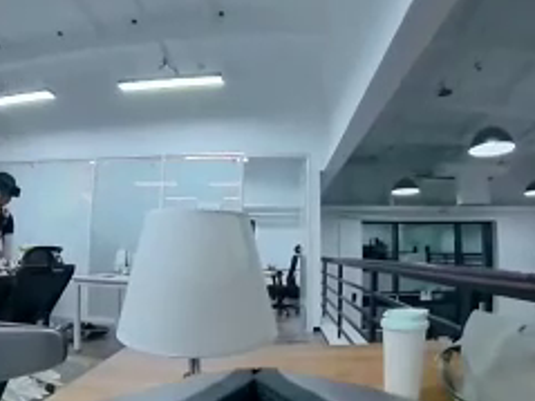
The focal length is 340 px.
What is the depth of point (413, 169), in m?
5.796
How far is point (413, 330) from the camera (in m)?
0.559
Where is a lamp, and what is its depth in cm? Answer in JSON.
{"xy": [195, 301], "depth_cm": 35.9}
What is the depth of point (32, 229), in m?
4.296
